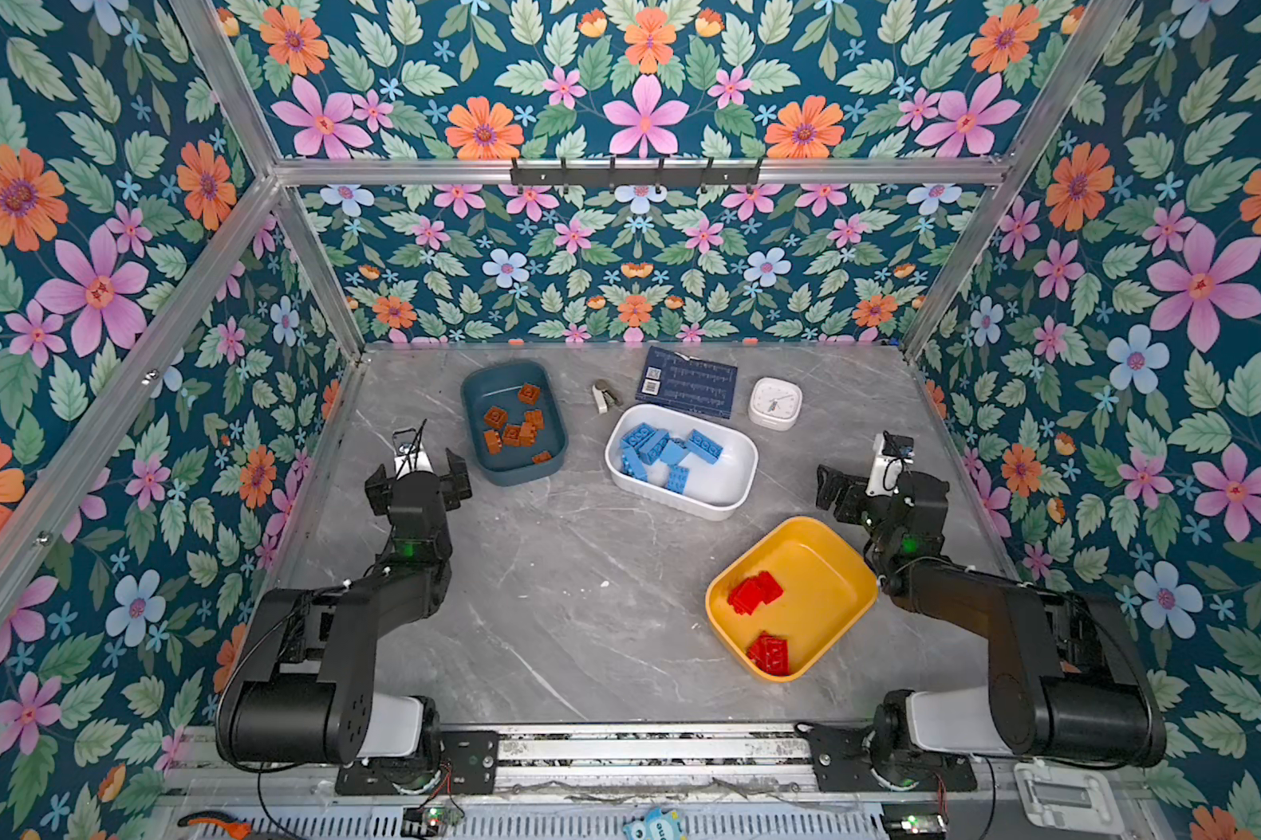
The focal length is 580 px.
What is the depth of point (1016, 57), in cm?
83.3
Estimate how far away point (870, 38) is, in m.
0.81
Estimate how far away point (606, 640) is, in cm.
85.4
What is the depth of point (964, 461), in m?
1.10
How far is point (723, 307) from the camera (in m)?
1.19
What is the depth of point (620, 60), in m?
0.83
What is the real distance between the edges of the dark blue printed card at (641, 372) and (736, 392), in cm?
18.7
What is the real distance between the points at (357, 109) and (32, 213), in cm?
43.8
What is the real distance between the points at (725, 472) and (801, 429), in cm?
18.4
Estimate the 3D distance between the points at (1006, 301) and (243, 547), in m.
1.31
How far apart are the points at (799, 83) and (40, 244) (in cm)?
94.4
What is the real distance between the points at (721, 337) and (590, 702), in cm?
75.5
